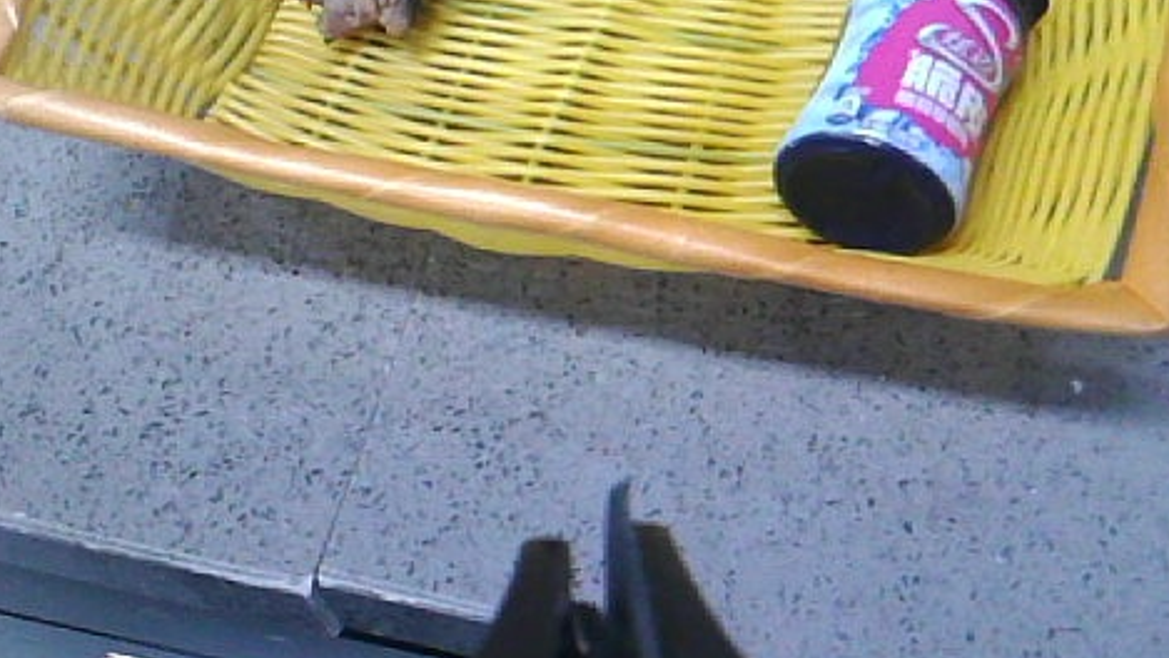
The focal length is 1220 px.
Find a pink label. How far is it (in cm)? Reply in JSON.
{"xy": [940, 66], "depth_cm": 30.5}
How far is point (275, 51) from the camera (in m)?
0.37
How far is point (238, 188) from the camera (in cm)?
35.4
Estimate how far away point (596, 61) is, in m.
0.37
